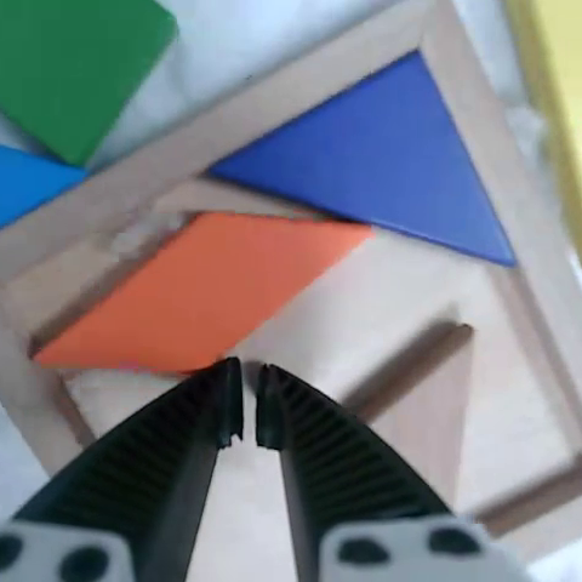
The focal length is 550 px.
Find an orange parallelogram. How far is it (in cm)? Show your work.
Location: (200, 292)
Edges: (163, 245), (238, 341)
Apparent size = sqrt((238 - 163)^2 + (341 - 245)^2) = 122 px
Physical size ≈ 2.6 cm
Depth = focal length * physical size / apparent size = 550 * 2.6 / 122 = 11.7 cm
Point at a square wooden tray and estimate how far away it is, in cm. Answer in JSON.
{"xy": [546, 260], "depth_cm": 11.7}
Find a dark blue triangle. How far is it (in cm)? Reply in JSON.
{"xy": [382, 159], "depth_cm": 11.1}
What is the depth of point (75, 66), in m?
0.107
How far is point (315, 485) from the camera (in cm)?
8.7
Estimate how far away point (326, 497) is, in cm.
8.4
